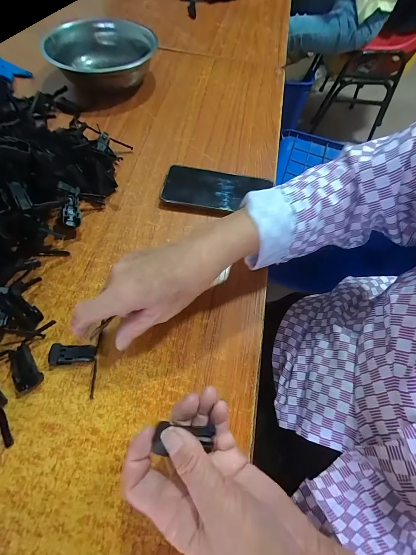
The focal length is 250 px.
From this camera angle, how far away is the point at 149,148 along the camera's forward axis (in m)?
0.417

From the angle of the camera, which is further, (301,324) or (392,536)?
(301,324)

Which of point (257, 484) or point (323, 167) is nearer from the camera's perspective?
point (257, 484)

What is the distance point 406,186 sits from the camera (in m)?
0.230

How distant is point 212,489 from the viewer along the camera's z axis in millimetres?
153

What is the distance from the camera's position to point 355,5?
0.871 metres

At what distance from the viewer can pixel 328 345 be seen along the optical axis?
0.311m

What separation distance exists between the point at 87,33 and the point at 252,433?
2.415 ft

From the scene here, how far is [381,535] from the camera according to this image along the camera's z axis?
0.766ft

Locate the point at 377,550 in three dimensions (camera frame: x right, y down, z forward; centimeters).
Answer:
(16.0, 25.8, 23.9)

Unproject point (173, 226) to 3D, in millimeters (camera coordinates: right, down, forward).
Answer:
(-49, -72, 357)

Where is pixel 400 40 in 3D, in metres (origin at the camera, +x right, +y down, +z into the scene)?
(0.734, -0.903, 0.963)

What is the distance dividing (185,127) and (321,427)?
504mm

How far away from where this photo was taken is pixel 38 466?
22.6 centimetres

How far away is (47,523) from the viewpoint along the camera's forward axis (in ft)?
0.686

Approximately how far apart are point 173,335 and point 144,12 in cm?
88.4

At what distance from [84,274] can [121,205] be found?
0.118 metres

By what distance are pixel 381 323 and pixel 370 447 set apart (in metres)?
0.117

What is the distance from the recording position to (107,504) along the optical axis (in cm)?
21.7

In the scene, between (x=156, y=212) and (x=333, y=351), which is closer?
(x=333, y=351)

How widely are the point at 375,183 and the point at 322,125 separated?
1.314 metres

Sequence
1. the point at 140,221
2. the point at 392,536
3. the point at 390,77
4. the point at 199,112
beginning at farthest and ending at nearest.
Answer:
the point at 390,77, the point at 199,112, the point at 140,221, the point at 392,536

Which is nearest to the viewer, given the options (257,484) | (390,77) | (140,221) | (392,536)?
(257,484)
